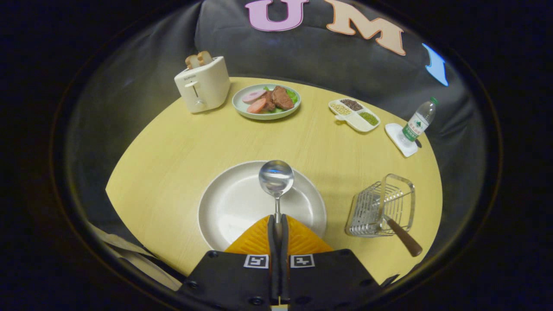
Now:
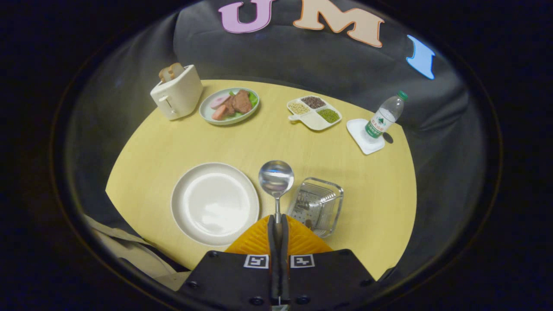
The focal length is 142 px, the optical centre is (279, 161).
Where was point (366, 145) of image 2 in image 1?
[404, 148]
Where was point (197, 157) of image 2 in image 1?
[232, 155]
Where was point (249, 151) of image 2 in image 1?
[298, 150]
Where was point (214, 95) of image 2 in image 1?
[247, 90]
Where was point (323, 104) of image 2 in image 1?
[361, 107]
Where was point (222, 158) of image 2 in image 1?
[266, 156]
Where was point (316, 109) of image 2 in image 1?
[356, 111]
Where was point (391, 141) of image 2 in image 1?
[420, 146]
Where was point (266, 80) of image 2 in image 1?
[296, 81]
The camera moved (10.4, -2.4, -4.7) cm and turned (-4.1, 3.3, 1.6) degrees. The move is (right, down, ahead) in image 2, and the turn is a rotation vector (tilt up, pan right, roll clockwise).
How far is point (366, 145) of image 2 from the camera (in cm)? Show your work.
Same point in image 1: (404, 148)
Lens distortion: too large to triangulate
Depth by eye ≈ 38.7 cm
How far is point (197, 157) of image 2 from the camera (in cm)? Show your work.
Same point in image 1: (232, 155)
Lens distortion: too large to triangulate
Depth by eye ≈ 35.4 cm
